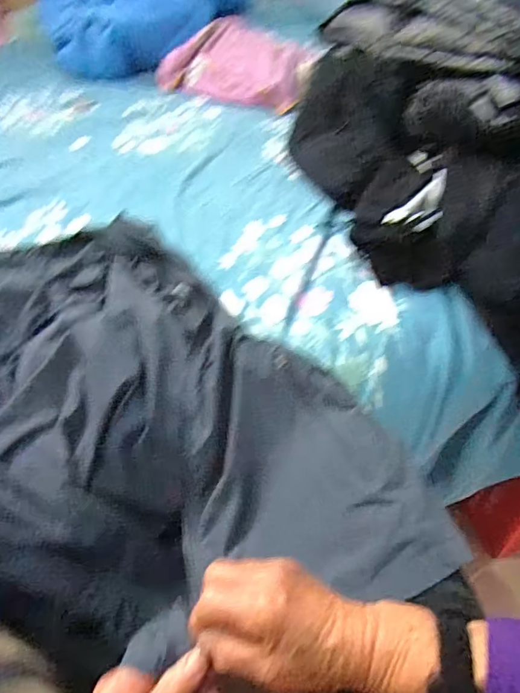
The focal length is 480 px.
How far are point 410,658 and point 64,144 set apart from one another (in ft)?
3.91

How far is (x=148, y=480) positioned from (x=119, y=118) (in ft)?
3.38

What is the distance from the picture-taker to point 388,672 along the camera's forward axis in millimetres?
304

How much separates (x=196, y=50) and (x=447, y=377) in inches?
44.23

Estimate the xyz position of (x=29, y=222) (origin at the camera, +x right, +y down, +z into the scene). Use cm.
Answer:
(-40.9, -22.0, 84.6)

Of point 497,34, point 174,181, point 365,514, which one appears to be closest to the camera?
point 365,514

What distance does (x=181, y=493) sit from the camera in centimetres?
48.8

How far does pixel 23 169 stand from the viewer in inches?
40.35

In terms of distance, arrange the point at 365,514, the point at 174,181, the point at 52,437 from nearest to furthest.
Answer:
the point at 365,514, the point at 52,437, the point at 174,181

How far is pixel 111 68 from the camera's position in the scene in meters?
1.32

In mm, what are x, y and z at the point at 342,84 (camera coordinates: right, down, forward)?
(135, -431, 785)

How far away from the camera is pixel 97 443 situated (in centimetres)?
48.7

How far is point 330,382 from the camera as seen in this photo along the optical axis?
1.698ft

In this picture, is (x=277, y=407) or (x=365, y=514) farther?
(x=277, y=407)

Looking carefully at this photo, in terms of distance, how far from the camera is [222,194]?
860mm

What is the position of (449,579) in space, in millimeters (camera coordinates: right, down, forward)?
(167, 205, 421)

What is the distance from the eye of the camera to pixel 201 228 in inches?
30.55

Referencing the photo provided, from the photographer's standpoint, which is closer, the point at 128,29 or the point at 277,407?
the point at 277,407

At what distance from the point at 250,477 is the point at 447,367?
26.9 cm

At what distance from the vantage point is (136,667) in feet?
1.14

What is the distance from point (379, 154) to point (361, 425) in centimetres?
40.8

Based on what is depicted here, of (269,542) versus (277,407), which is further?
(277,407)

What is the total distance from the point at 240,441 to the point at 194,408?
63 mm
